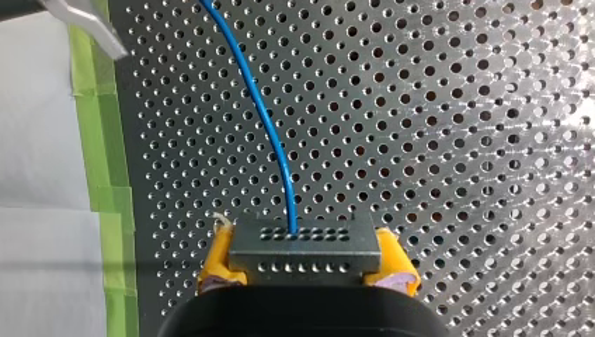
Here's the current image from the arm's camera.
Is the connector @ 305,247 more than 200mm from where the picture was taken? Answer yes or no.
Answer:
no
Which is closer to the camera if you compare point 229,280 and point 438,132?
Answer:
That's point 229,280.
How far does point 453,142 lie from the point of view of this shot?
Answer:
346mm.
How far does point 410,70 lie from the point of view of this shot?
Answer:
Depth: 348mm.
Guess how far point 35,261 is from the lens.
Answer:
477mm or so.
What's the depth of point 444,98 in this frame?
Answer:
Roughly 343mm.
